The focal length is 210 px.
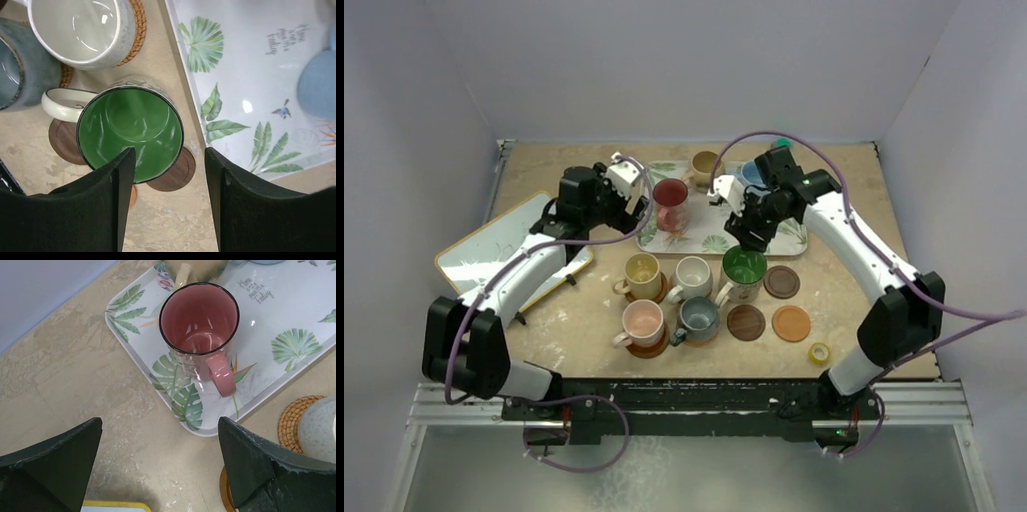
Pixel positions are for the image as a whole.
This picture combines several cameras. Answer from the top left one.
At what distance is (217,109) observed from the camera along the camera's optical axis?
30.9cm

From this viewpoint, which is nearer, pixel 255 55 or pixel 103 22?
pixel 103 22

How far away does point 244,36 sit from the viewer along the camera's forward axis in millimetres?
276

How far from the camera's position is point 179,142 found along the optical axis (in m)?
0.205

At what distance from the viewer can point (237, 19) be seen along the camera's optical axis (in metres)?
0.268

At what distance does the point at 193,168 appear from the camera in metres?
0.339

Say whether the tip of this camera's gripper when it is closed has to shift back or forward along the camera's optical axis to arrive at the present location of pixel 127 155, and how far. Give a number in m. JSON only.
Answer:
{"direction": "back", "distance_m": 0.026}

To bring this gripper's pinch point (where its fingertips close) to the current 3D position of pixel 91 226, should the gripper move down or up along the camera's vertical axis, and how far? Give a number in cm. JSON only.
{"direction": "down", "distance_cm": 1.7}

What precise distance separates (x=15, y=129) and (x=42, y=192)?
11.3 centimetres

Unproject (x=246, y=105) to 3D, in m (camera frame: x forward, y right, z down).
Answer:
(0.310, 0.113, -0.035)

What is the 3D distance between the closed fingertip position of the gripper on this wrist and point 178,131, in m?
0.059

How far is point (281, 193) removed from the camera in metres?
0.066

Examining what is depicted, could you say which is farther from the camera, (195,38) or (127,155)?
(195,38)

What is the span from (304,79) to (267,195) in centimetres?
29.3

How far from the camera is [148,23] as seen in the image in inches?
10.54

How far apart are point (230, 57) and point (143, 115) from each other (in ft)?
0.478

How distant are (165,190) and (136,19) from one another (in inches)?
10.37

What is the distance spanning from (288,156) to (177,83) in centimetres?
22.8

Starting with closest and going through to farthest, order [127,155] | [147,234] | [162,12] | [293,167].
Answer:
1. [127,155]
2. [162,12]
3. [293,167]
4. [147,234]

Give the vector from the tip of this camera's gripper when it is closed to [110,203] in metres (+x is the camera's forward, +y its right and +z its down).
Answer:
(-0.061, -0.025, 0.017)

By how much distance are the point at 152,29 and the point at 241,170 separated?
23.6 centimetres

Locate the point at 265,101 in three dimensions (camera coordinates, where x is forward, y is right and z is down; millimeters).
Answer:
(311, 142, -41)

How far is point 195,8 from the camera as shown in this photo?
0.856 ft

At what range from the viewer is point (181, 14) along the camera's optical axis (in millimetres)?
263

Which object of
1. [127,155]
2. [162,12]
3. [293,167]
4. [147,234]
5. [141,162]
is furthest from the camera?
[147,234]

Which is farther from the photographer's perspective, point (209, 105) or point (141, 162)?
point (209, 105)

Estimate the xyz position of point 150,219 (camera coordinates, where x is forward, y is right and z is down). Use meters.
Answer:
(0.376, -0.040, 0.167)
